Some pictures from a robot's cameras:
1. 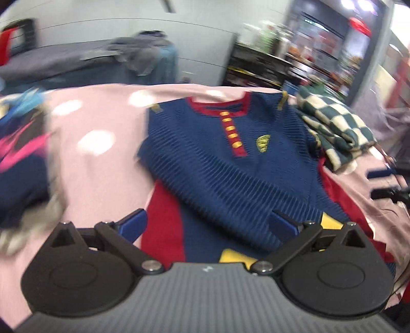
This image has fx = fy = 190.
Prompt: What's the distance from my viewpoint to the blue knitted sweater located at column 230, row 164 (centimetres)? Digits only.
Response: 31

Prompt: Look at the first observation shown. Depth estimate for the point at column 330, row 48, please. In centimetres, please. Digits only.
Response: 259

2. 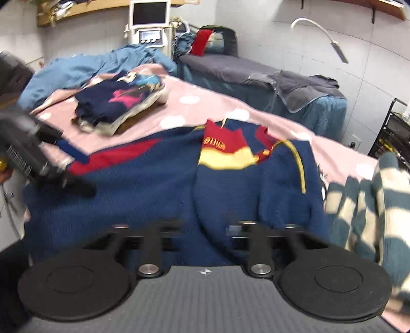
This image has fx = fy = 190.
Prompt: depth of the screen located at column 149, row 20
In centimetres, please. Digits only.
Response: 130

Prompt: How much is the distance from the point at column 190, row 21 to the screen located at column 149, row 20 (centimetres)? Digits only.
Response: 129

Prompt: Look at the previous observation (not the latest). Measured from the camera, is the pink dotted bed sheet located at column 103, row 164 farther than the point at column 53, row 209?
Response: Yes.

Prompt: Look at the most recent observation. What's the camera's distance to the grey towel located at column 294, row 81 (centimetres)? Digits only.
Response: 87

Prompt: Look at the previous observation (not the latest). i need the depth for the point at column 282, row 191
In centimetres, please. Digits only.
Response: 26

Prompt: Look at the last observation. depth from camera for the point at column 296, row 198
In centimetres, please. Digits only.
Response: 25

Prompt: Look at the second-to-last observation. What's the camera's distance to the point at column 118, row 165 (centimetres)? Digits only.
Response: 29

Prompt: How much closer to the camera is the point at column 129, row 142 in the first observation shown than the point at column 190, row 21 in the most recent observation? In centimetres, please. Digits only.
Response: 190

